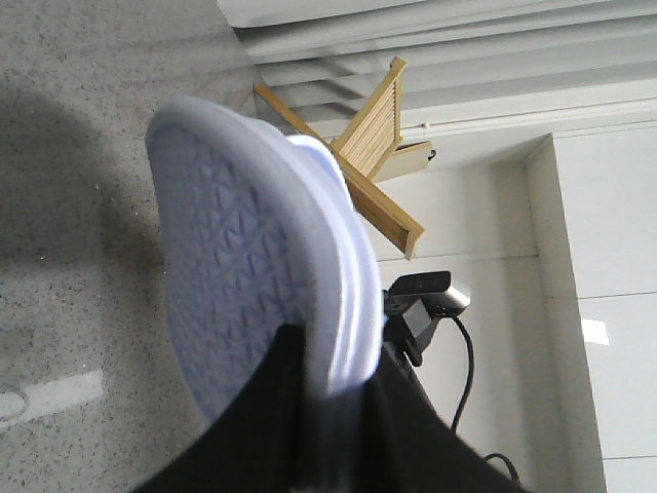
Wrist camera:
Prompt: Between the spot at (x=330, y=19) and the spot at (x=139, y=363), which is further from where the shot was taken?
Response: spot at (x=330, y=19)

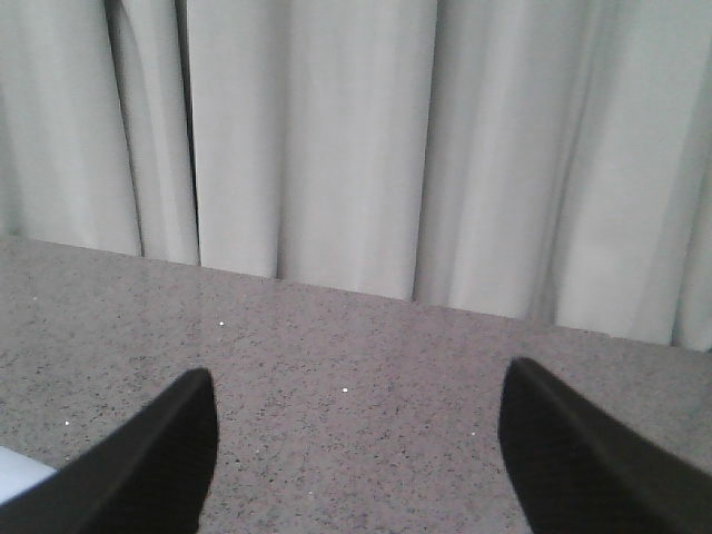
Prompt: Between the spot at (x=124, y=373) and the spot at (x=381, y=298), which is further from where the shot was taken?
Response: spot at (x=381, y=298)

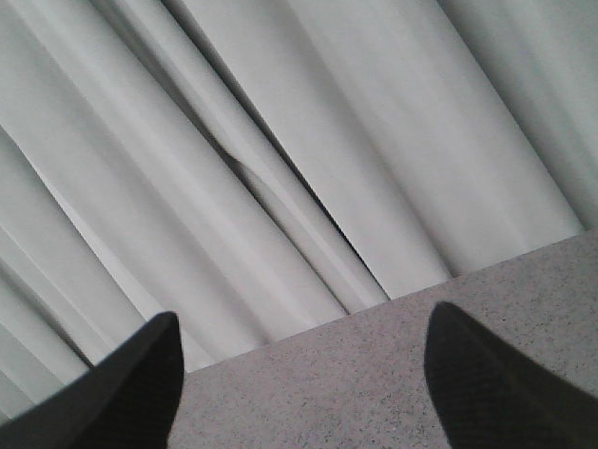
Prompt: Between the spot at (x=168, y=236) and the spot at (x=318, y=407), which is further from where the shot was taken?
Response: spot at (x=168, y=236)

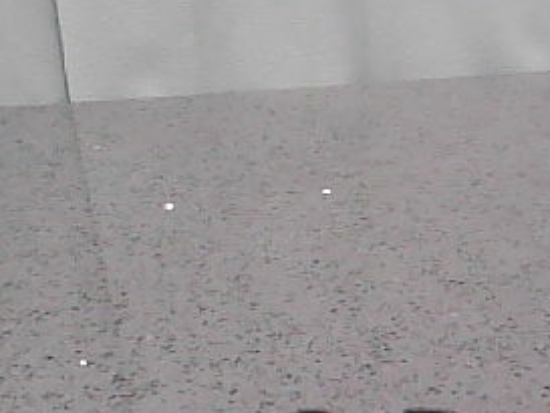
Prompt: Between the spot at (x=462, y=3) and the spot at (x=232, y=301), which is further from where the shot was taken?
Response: spot at (x=462, y=3)

